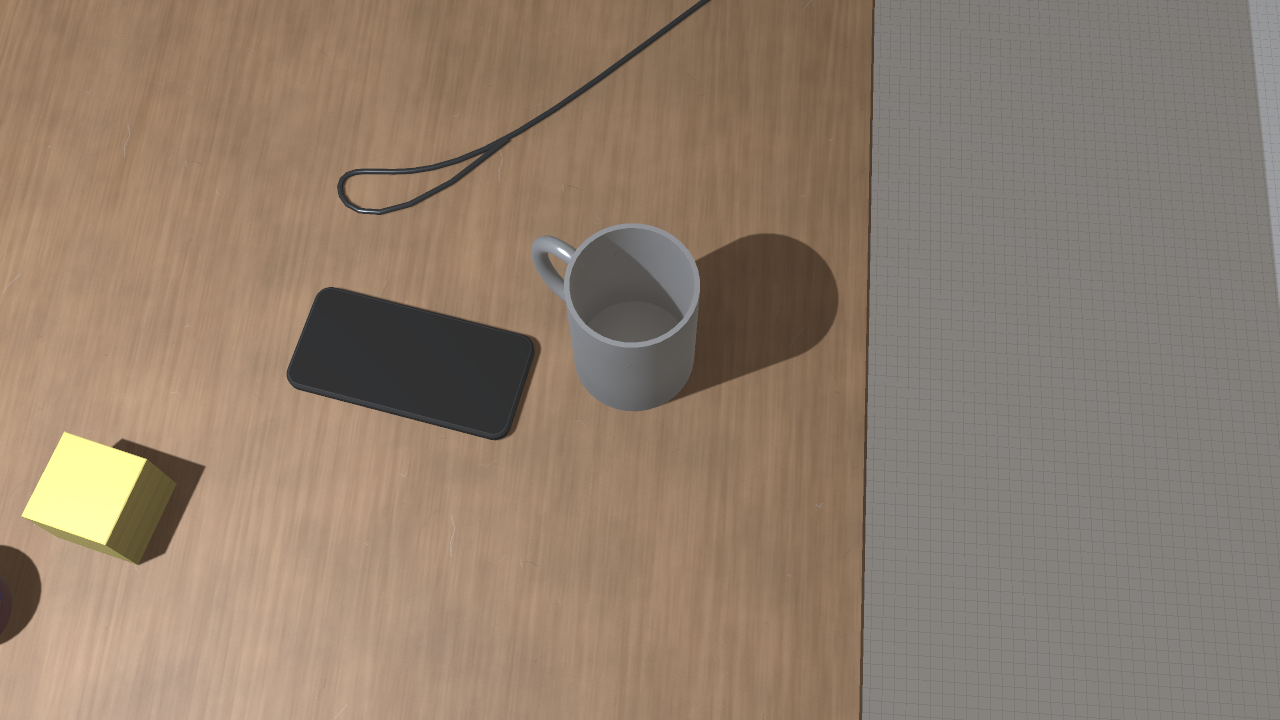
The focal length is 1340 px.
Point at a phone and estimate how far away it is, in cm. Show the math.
Position in the image: (411, 363)
Edges: (301, 333), (522, 391)
Span in pixels = √((522 − 301)² + (391 − 333)²) = 228 px
Physical span ≈ 14.3 cm
Depth = focal length × physical span / span in pixels = 1340 × 14.3 / 228 = 84.0 cm
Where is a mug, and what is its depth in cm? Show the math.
Position in the image: (627, 305)
Edges: (570, 332), (699, 281)
Span in pixels = √((699 − 570)² + (332 − 281)²) = 139 px
Physical span ≈ 8.0 cm
Depth = focal length × physical span / span in pixels = 1340 × 8.0 / 139 = 77.1 cm
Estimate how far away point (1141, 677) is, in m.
1.43
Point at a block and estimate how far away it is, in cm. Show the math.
Position in the image: (100, 498)
Edges: (44, 470), (157, 524)
Span in pixels = √((157 − 44)² + (524 − 470)²) = 125 px
Physical span ≈ 7.0 cm
Depth = focal length × physical span / span in pixels = 1340 × 7.0 / 125 = 75.0 cm
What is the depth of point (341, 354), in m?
0.83
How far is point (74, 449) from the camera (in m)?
0.76
